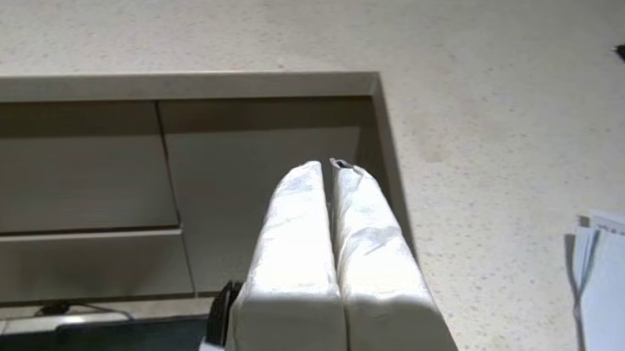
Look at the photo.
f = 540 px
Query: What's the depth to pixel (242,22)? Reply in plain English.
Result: Roughly 55.1 cm from the viewpoint.
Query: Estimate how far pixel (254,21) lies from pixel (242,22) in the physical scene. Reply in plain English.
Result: 1.2 cm
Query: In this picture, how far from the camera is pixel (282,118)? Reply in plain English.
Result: 57.6 cm, roughly.
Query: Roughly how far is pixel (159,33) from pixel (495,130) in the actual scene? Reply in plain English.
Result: Estimated: 34.1 cm.
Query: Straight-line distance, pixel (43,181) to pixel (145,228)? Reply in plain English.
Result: 18.0 cm or so.
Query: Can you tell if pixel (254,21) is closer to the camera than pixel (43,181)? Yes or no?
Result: yes
